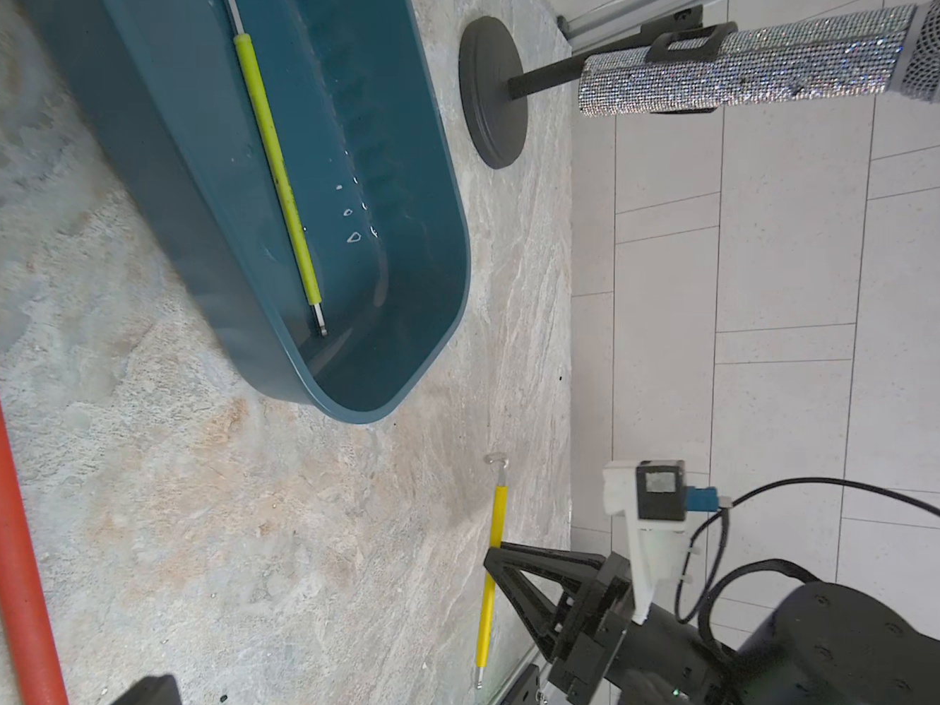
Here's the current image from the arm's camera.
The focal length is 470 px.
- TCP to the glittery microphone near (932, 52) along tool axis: 0.23 meters.
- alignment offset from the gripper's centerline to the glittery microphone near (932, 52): 0.27 meters to the right; 0.14 meters up.
